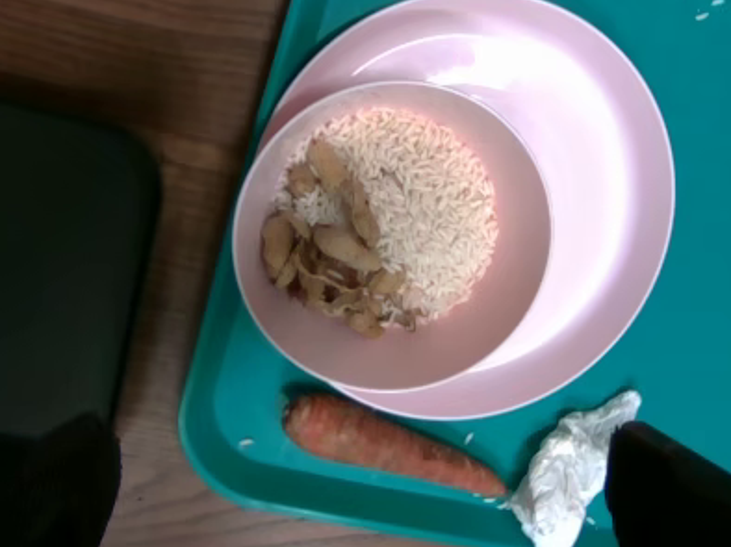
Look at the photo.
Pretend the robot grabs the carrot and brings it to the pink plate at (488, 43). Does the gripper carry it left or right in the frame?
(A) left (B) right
(B) right
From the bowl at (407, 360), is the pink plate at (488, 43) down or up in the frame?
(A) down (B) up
(B) up
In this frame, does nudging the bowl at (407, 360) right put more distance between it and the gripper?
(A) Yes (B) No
(A) Yes
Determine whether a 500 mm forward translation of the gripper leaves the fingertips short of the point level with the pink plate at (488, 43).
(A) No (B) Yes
(A) No
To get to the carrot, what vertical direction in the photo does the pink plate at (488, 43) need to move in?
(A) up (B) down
(B) down
